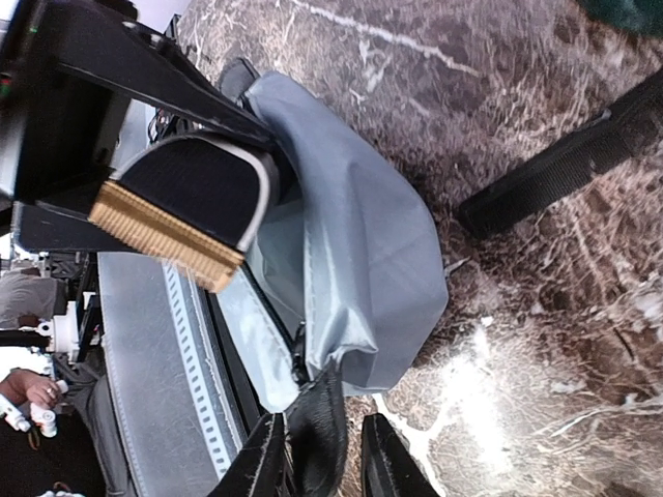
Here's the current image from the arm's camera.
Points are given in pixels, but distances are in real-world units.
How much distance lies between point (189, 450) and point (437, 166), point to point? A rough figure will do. They're about 0.38 metres apart.
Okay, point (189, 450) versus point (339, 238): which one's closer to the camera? Point (339, 238), I think.
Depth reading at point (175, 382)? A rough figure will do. I'd say 0.36 metres.
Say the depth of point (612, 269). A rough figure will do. Point (612, 269) sits about 0.11 metres away.
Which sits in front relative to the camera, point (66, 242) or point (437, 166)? Pretty sure it's point (66, 242).
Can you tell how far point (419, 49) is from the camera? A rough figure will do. 0.18 metres, roughly.
